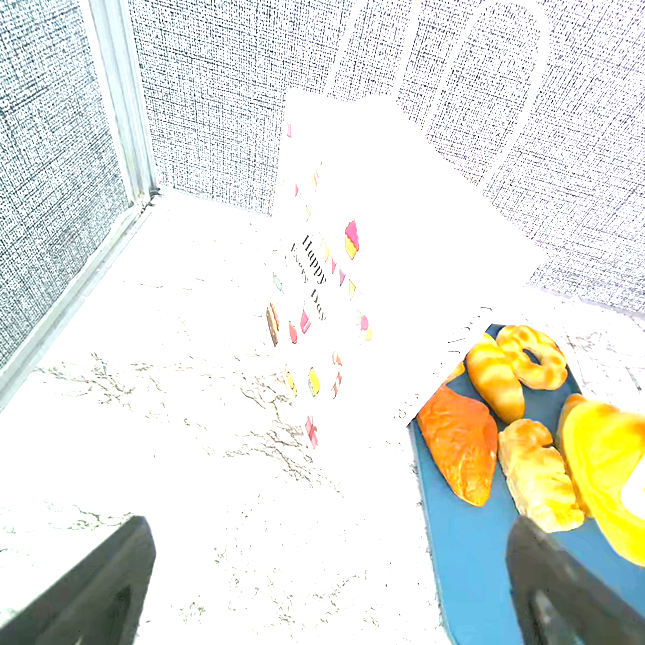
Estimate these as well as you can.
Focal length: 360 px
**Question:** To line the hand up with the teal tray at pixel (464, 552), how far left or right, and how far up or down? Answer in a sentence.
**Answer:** The offset is 14.5 centimetres to the right and 27.0 centimetres down.

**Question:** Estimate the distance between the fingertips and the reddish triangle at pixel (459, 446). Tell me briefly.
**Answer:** My estimate: 34.3 centimetres.

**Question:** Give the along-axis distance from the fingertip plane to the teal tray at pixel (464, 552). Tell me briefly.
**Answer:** Roughly 17.3 centimetres ahead of the tips.

